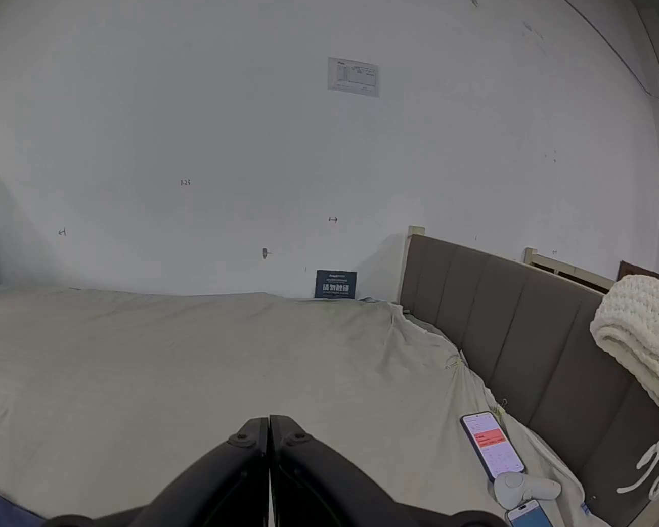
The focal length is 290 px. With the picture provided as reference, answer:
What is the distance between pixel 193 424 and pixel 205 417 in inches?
1.07

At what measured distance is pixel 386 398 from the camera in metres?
0.546

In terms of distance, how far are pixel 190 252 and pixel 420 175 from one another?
104.1cm

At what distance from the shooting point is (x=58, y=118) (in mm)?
812

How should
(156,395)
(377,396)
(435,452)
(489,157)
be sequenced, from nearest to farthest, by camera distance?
1. (435,452)
2. (156,395)
3. (377,396)
4. (489,157)

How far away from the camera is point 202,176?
3.419 ft

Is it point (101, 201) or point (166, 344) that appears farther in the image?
point (101, 201)

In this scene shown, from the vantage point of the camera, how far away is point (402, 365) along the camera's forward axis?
0.676 metres

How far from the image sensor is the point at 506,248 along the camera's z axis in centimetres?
140.0

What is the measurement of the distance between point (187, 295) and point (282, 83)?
98.1 centimetres

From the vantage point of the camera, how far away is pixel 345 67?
1.073m

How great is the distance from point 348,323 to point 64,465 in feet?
2.733

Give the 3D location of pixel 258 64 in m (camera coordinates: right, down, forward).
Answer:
(-0.249, -0.837, 0.998)

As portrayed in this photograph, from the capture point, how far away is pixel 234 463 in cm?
6.3

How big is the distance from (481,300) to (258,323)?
0.650 meters

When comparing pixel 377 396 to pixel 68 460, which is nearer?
pixel 68 460

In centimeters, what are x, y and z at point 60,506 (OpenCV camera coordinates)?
(-33.6, 31.6, 15.7)

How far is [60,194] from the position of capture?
89.1cm

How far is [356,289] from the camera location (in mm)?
1266

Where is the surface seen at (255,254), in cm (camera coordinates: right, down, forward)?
(-29.9, -4.1, 114.7)

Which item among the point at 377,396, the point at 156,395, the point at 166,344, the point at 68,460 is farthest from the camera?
the point at 166,344

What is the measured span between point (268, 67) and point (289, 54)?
110mm
